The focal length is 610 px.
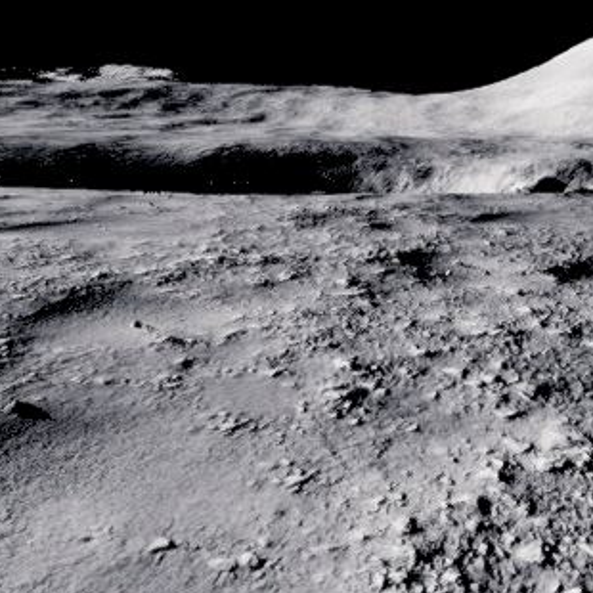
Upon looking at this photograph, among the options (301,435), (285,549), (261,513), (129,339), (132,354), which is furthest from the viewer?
(129,339)

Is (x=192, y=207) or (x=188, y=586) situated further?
(x=192, y=207)

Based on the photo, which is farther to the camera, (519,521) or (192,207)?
(192,207)

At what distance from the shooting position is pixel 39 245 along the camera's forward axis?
4451 millimetres

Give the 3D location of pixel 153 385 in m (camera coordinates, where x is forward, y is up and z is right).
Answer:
(2.16, -0.32, -0.49)

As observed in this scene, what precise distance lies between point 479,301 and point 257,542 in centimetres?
225

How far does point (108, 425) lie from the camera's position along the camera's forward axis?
1861mm

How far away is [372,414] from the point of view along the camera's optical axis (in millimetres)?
1908

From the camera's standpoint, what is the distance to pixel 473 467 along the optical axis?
158 centimetres

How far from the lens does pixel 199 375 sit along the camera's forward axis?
2235 millimetres

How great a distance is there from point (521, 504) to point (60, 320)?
2.22m

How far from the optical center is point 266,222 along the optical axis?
5682 millimetres

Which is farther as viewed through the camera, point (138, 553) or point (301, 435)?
point (301, 435)

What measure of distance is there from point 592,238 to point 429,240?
1.43m

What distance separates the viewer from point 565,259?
427 centimetres

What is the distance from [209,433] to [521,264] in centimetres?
295

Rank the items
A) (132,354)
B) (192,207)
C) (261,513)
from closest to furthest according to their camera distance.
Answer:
(261,513), (132,354), (192,207)

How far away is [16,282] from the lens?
3572mm

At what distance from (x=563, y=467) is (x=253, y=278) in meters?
2.39

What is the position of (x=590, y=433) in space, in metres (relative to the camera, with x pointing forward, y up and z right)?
(1.76, -0.41, 0.90)

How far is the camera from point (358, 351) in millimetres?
2480

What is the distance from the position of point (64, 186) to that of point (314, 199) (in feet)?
282

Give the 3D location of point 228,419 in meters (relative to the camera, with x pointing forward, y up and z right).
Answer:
(1.88, -0.39, -0.21)
